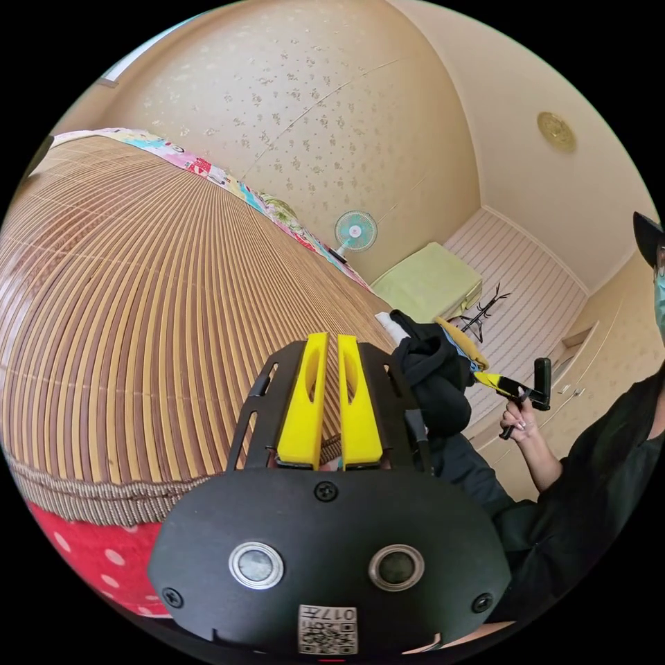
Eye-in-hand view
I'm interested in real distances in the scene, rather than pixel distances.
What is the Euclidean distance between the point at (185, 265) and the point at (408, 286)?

220.6 cm.

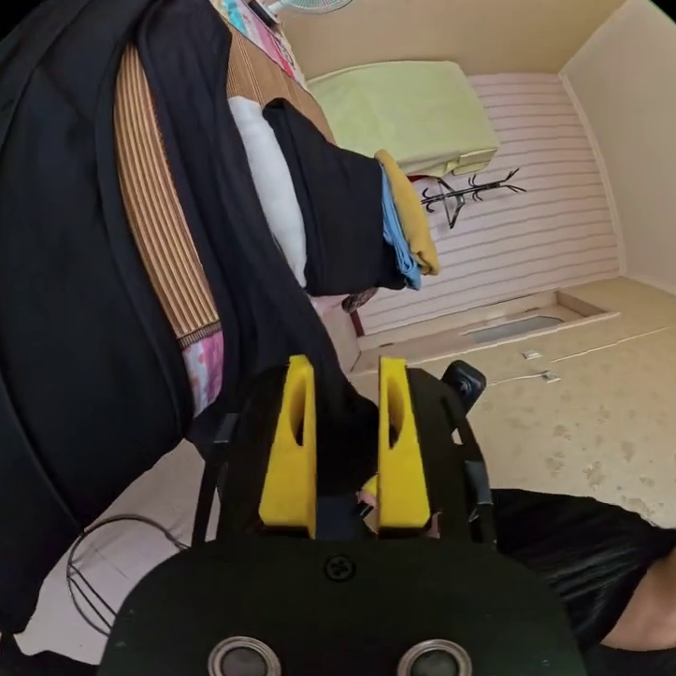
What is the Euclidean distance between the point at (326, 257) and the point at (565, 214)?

241.9 cm.

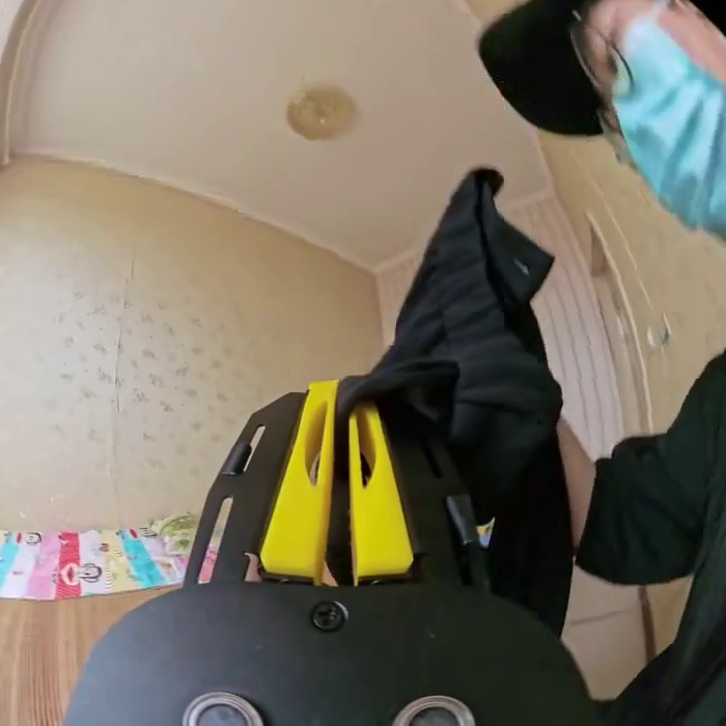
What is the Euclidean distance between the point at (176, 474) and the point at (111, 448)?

39.1 cm.

